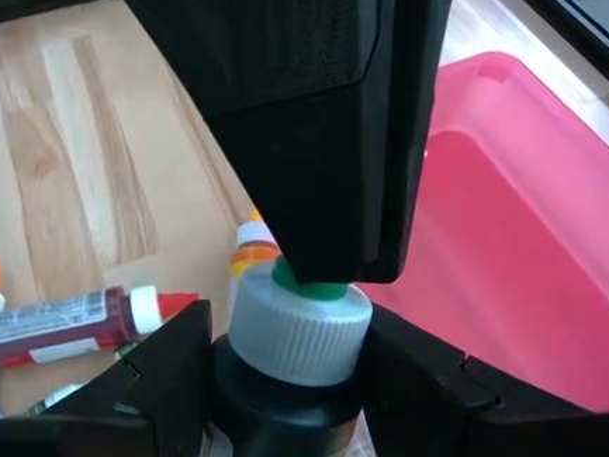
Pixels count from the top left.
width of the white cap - 2.6 cm
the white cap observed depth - 8.3 cm
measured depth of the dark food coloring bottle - 8.5 cm
